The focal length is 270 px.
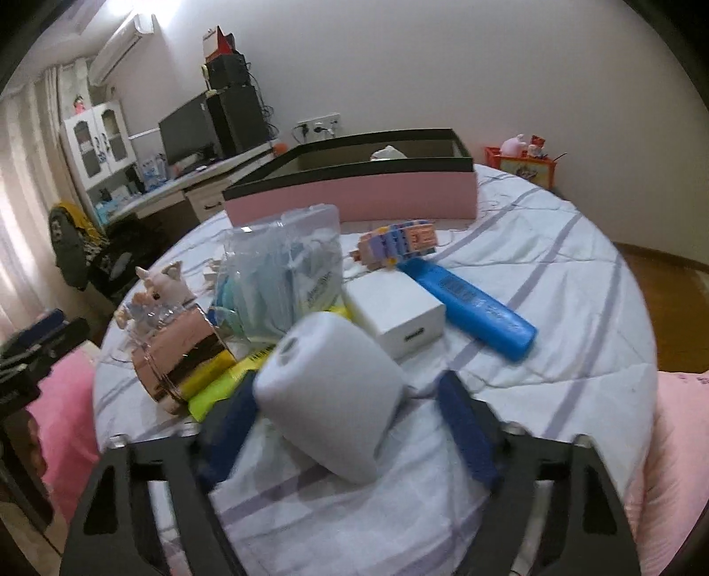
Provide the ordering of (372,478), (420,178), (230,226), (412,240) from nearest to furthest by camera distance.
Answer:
(372,478) → (412,240) → (420,178) → (230,226)

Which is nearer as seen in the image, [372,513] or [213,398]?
[372,513]

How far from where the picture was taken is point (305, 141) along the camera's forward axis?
4.269 feet

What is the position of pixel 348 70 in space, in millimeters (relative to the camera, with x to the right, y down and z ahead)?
(2, -1152, 982)

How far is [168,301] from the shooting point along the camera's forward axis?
192 mm

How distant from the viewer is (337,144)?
0.417m

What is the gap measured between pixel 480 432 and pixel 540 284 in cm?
12.6

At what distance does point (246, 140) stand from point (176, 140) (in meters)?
0.653

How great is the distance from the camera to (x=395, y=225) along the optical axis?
6.26 inches

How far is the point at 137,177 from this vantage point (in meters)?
1.649

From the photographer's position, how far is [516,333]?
4.48 inches

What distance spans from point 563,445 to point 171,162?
81.95 inches

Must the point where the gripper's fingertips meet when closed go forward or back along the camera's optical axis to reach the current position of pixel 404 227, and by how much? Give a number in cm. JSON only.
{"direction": "forward", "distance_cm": 3.1}

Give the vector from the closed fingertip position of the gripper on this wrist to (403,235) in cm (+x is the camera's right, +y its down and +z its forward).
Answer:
(3.1, -7.7, 2.9)

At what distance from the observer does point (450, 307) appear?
0.457 ft

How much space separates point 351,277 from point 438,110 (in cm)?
131.8

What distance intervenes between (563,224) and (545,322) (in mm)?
144

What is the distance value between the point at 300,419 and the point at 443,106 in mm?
1439

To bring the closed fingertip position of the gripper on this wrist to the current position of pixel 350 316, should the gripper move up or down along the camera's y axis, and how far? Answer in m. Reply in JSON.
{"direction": "up", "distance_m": 0.029}

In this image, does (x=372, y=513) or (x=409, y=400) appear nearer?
(x=372, y=513)

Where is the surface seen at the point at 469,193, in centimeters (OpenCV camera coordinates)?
(10.8, -9.9, 21.3)

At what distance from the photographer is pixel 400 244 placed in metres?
0.158

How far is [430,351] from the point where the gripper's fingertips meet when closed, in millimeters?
42

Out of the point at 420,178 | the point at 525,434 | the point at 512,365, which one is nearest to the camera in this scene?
the point at 525,434

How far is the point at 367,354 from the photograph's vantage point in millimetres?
95

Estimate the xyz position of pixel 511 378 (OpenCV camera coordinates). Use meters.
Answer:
(0.076, 0.035, 0.108)
